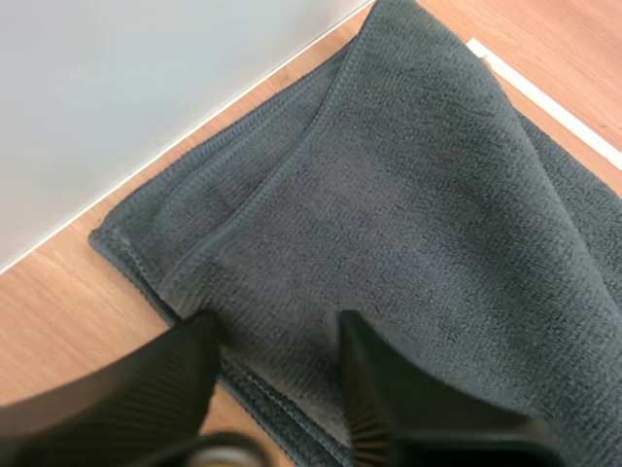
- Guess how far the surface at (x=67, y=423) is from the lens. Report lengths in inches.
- 2.2in
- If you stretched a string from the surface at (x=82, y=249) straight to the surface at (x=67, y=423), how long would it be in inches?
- 3.9in
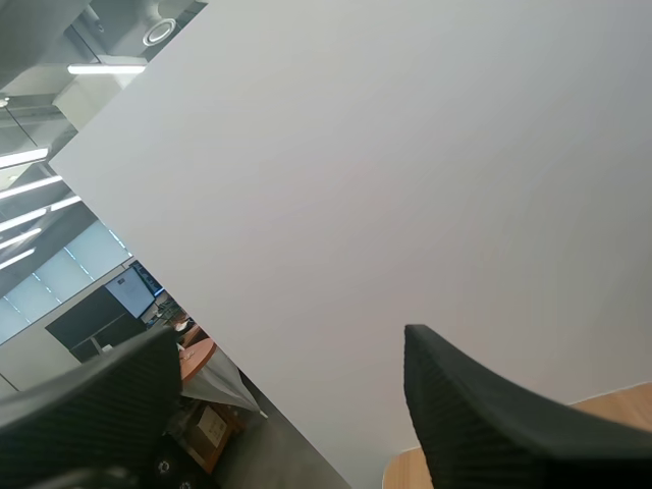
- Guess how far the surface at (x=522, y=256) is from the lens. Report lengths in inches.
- 21.7in
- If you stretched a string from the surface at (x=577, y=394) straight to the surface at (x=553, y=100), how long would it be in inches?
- 18.3in
